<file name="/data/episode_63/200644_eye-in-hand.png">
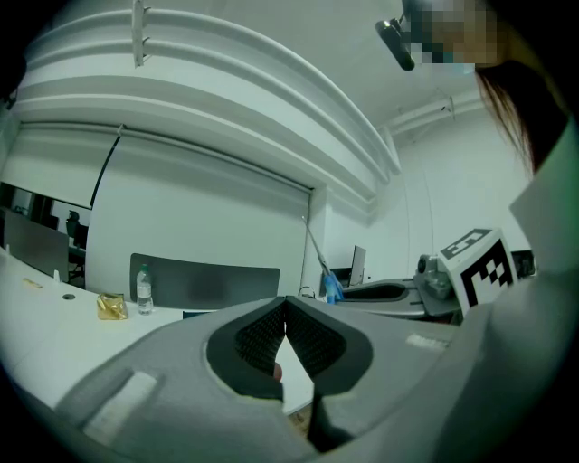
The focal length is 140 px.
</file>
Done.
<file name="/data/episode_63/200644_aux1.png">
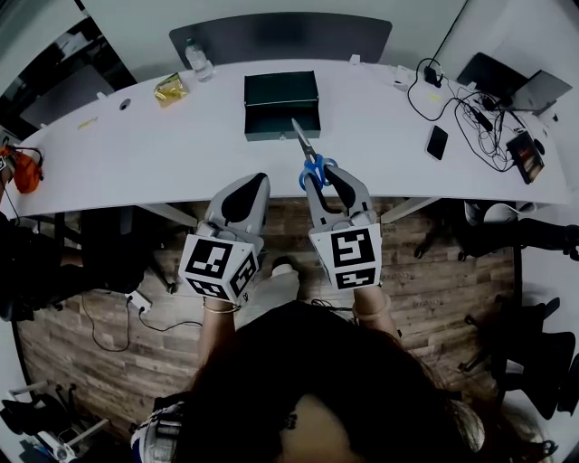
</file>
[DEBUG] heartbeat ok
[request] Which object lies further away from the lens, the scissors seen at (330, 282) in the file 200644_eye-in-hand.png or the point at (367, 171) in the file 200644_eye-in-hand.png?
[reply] point at (367, 171) in the file 200644_eye-in-hand.png
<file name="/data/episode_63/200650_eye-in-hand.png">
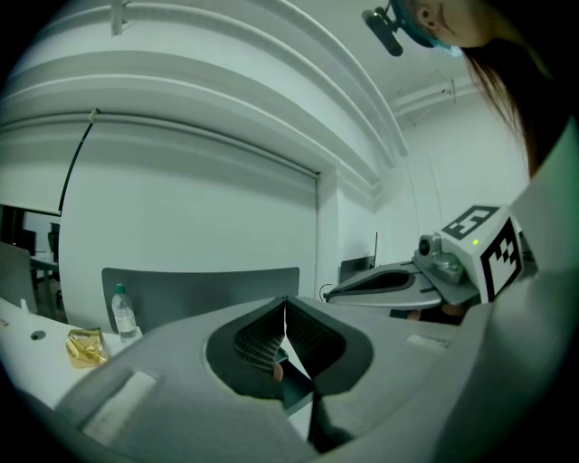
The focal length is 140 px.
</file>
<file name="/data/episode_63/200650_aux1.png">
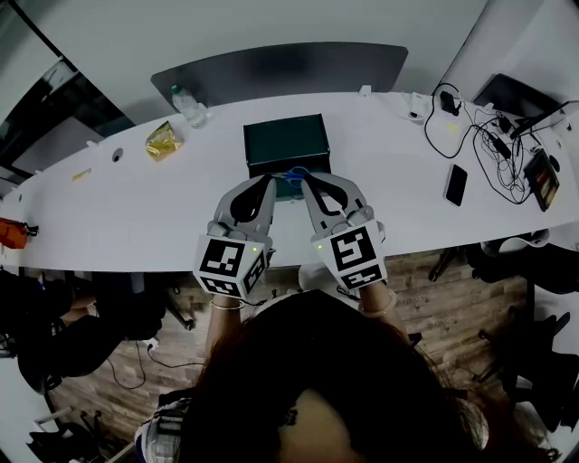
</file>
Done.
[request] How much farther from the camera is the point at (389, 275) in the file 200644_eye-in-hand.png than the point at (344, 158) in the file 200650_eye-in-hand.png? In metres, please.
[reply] 0.26
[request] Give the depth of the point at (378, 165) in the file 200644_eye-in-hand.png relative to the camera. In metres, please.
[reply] 1.63
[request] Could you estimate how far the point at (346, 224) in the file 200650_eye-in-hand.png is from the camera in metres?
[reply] 1.22
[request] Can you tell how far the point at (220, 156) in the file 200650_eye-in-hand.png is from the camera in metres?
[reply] 0.74
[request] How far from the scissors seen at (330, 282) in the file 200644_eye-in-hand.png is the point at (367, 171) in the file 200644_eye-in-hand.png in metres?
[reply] 2.15
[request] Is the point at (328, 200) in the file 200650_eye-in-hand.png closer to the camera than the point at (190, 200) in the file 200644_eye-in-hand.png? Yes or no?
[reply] no
